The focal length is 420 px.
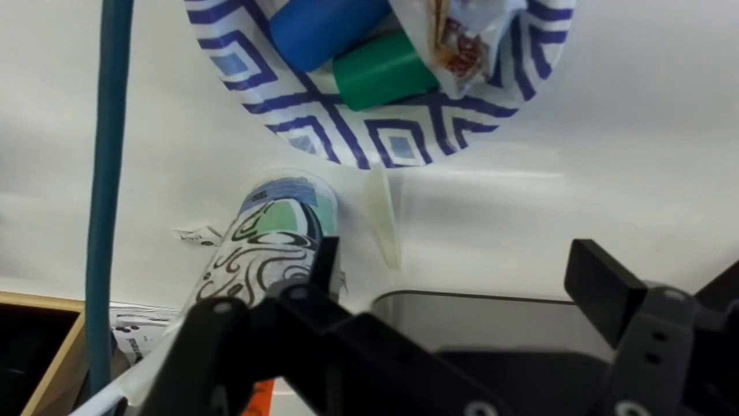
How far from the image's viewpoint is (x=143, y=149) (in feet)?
0.87

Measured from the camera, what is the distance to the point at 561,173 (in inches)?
10.15

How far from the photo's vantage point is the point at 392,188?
0.28 m

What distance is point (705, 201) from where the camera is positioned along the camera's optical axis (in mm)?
266

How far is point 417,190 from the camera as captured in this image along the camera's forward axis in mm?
276

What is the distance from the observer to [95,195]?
0.15 meters

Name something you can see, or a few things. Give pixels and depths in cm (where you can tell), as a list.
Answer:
- green cylinder [384,71]: 19.2 cm
- cup [271,231]: 22.6 cm
- clear-wrapped packet [462,43]
- blue cylinder [323,29]: 17.7 cm

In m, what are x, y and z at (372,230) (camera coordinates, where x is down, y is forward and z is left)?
(0.015, 0.309, 0.000)

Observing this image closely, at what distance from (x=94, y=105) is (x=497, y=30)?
226 millimetres

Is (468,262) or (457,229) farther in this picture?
(468,262)

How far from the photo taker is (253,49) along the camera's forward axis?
18.9 centimetres

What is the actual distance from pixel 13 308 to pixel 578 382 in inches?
19.88

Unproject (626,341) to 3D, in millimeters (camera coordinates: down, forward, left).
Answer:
(28, 89, -53)

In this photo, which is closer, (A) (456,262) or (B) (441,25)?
(B) (441,25)

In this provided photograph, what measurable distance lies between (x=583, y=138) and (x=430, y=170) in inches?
3.45

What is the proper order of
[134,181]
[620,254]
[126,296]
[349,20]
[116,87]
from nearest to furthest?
[116,87]
[349,20]
[134,181]
[620,254]
[126,296]

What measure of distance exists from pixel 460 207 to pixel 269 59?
155mm

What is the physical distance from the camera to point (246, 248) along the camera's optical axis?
21.6cm
